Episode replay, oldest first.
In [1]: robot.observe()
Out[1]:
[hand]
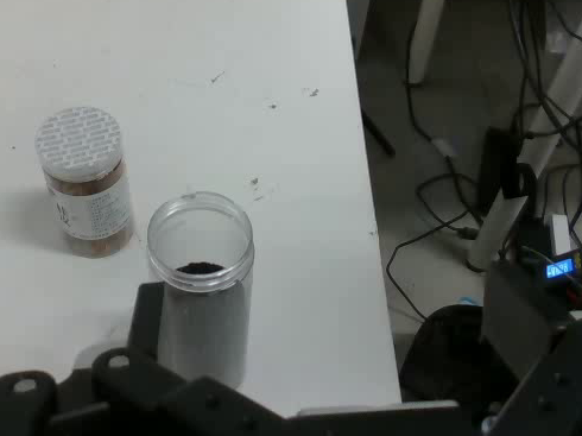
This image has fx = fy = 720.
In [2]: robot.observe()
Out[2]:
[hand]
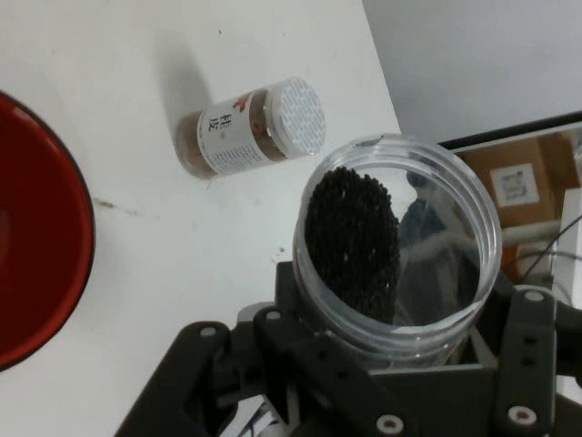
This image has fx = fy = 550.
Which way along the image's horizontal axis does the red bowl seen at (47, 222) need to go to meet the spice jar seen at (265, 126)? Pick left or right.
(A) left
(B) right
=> (B)
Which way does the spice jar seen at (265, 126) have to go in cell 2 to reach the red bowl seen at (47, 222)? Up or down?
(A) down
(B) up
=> (A)
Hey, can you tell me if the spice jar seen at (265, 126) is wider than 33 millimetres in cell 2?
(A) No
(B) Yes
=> (B)
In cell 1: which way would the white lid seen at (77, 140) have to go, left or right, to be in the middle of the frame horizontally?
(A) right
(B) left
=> (A)
